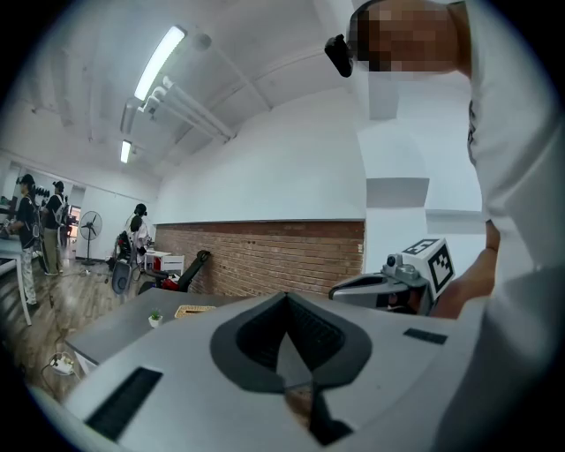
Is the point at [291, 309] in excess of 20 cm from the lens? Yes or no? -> no
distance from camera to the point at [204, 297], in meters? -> 0.859 m
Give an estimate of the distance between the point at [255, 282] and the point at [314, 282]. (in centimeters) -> 65.3 cm
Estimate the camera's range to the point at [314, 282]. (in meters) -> 1.105 m
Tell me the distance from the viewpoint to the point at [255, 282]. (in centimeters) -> 138.2 cm
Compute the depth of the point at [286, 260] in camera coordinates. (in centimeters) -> 126.0 cm
